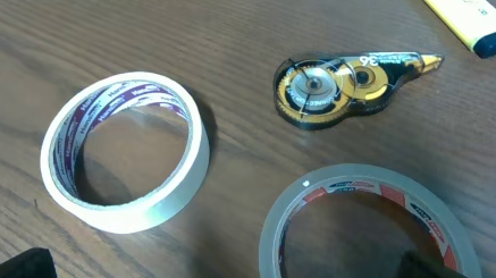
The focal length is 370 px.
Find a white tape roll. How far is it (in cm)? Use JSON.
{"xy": [134, 89], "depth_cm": 22.7}
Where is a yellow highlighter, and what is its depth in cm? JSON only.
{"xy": [477, 23], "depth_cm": 21.7}
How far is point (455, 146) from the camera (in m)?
0.193
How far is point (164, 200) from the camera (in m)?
0.180
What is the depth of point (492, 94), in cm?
20.5
